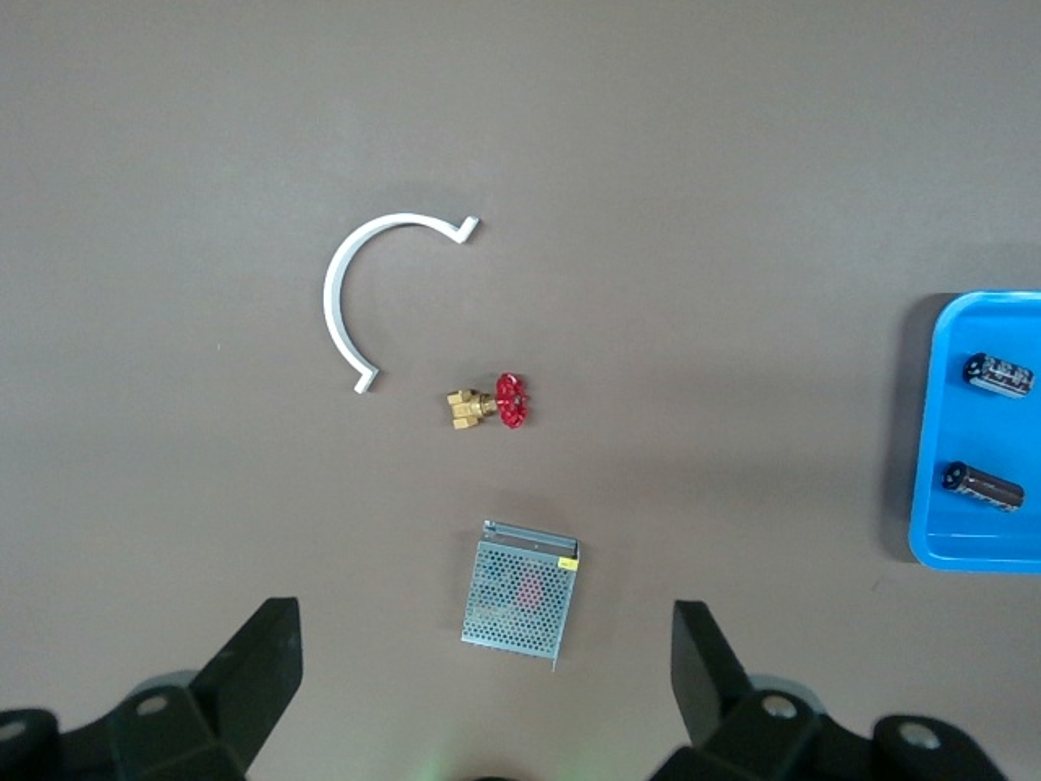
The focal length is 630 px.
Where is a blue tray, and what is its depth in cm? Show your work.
Location: (984, 430)
Edge pixels: (975, 292), (975, 570)
Apparent size = 570 - 292 = 278 px
True size ~ 26.2 cm
Distance = focal length * true size / apparent size = 630 * 26.2 / 278 = 59.4 cm
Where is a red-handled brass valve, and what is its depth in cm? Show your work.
Location: (472, 405)
Edge pixels: (448, 402), (527, 399)
Apparent size = sqrt((527 - 448)**2 + (402 - 399)**2) = 79 px
True size ~ 7.6 cm
Distance = focal length * true size / apparent size = 630 * 7.6 / 79 = 60.6 cm
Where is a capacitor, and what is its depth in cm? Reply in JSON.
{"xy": [963, 479], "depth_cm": 58.0}
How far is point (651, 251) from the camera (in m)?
0.591
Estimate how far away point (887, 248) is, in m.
0.578
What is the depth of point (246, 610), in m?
0.679
